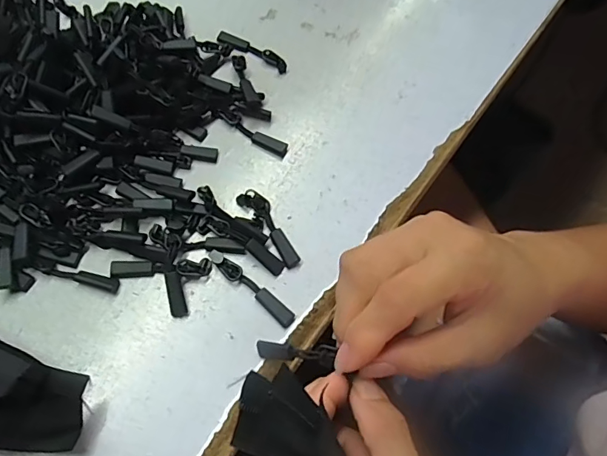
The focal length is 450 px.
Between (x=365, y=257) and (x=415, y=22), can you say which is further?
(x=415, y=22)

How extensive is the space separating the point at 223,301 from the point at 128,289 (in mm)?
55

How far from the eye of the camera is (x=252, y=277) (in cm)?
26.1

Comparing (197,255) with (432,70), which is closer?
(197,255)

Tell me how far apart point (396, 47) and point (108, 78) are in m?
0.21

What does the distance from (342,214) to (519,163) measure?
0.49 meters

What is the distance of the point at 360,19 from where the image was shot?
0.35m

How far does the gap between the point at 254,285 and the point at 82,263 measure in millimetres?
102

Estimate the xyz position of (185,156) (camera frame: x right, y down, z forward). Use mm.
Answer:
(-76, -46, 285)

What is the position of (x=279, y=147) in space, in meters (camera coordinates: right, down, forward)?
(-0.016, -0.053, 0.295)

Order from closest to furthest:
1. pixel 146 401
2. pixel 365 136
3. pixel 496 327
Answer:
1. pixel 496 327
2. pixel 146 401
3. pixel 365 136

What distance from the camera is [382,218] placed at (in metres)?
0.28

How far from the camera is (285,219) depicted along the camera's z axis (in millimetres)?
278

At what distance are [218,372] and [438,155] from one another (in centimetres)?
19.4

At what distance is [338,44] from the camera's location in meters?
0.34

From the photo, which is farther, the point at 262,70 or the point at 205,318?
the point at 262,70

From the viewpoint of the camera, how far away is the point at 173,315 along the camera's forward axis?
24.7 cm

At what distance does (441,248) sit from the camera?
7.80 inches

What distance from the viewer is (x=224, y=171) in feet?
0.94

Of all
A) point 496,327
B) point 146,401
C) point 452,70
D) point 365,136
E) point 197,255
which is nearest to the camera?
point 496,327

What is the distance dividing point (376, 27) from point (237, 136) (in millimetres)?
143

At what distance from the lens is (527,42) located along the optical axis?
351mm

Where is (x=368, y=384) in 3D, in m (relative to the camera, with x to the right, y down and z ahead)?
(0.029, 0.071, 0.209)
